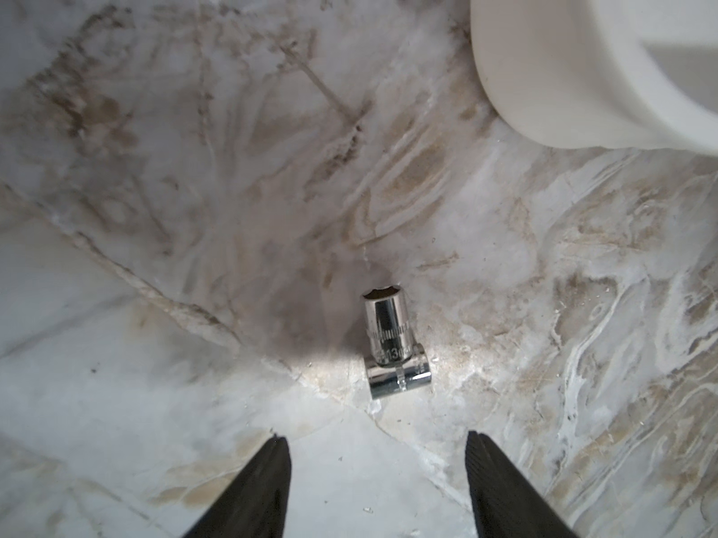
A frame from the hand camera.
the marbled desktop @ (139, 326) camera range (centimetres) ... 12
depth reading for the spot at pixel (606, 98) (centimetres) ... 6
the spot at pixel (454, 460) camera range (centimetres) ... 15
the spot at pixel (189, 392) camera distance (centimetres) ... 13
